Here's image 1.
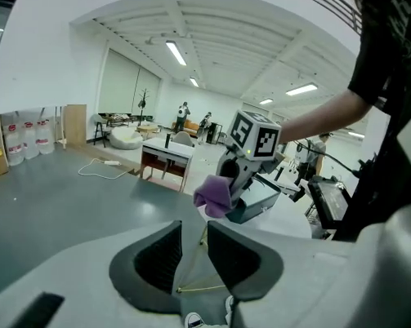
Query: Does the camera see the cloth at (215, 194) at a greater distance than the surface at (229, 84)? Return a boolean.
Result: False
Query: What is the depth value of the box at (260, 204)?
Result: 0.36 meters
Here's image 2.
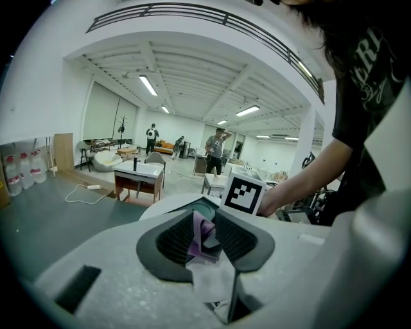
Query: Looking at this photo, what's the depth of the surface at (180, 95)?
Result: 3.23 meters
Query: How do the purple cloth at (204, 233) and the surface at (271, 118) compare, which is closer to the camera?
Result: The purple cloth at (204, 233)
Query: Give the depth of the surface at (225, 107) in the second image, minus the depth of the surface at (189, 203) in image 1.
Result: 2.28 meters
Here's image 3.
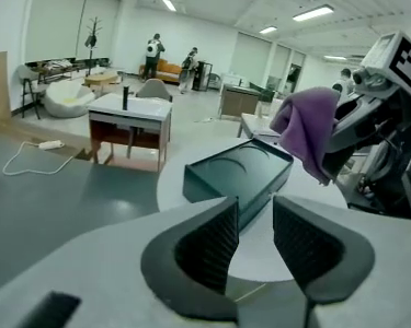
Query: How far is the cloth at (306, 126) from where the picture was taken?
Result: 0.17 meters
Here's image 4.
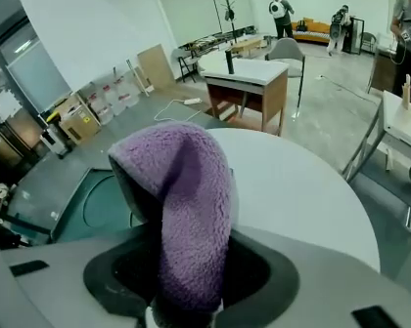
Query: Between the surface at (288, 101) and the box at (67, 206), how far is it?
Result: 2.27 meters
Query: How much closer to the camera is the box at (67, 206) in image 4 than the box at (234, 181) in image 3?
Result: 0.15 meters
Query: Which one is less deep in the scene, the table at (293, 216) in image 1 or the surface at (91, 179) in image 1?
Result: The table at (293, 216) in image 1
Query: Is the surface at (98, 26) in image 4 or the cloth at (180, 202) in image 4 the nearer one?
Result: The cloth at (180, 202) in image 4
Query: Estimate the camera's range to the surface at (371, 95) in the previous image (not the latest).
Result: 0.13 meters
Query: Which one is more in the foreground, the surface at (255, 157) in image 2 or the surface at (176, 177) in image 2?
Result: The surface at (176, 177) in image 2
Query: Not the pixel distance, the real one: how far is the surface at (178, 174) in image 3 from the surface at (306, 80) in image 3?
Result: 5.07 meters
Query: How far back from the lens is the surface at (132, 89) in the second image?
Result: 2.81 meters
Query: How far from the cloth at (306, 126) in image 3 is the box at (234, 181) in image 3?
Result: 0.18 meters
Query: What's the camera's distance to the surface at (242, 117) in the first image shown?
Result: 0.22 meters
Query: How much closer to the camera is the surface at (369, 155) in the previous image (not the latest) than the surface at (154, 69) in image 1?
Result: 2.43 meters
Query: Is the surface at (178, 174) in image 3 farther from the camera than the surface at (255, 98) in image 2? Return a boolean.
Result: False
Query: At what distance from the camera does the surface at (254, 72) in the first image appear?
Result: 2.91 meters
